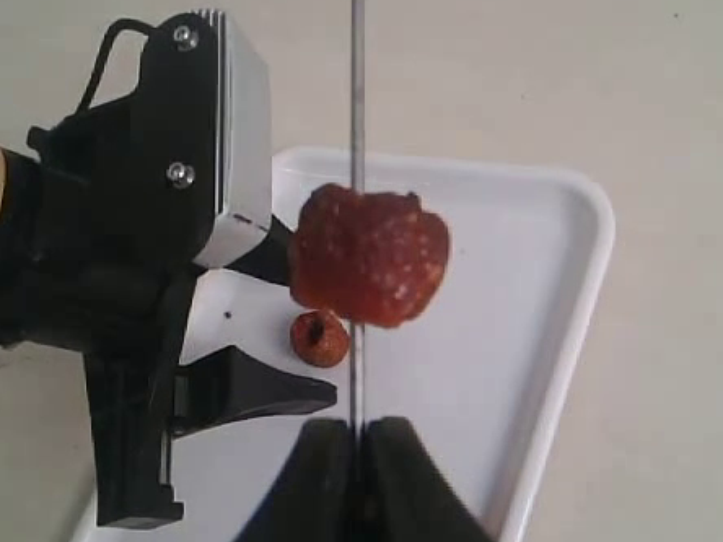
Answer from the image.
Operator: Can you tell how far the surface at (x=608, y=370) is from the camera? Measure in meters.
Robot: Somewhere near 0.295 m.
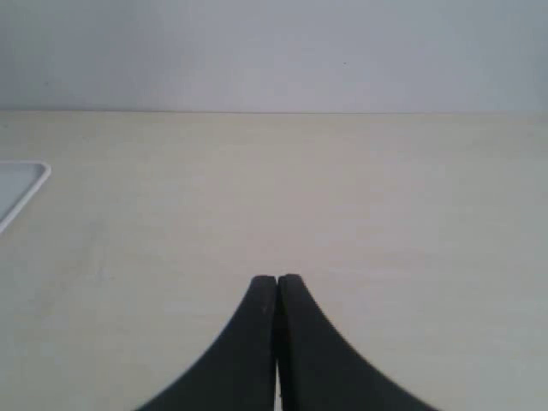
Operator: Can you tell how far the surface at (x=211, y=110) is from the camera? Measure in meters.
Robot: Somewhere near 0.677 m.
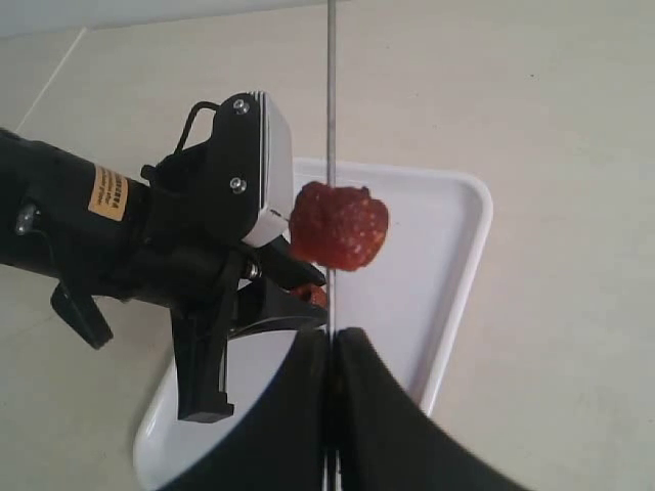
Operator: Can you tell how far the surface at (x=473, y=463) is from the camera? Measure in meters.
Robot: Somewhere near 0.066 m.
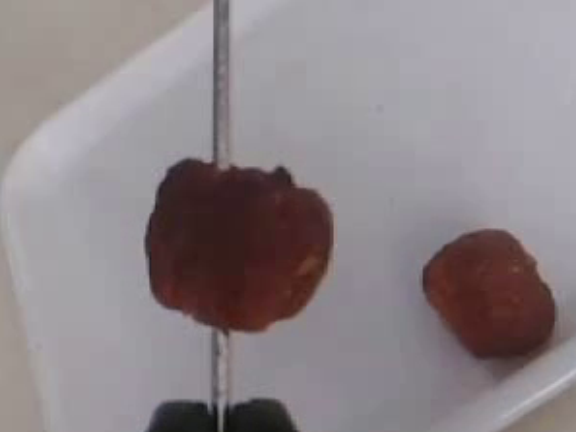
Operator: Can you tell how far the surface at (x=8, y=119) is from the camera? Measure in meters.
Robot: Somewhere near 0.372 m.
